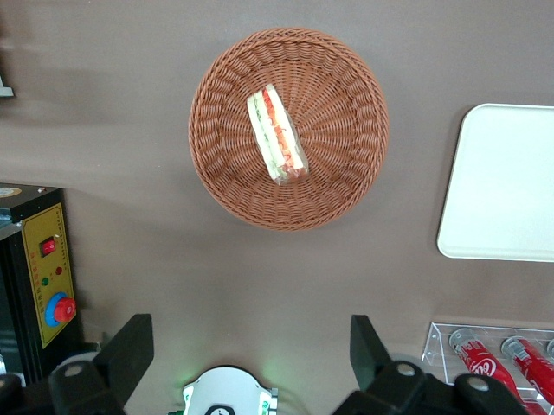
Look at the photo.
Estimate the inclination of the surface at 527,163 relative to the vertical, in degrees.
90
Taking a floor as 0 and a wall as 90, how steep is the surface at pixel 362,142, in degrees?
58
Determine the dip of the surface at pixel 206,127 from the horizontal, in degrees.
62
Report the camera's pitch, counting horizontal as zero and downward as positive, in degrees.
72
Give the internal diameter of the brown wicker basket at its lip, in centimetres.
27.4
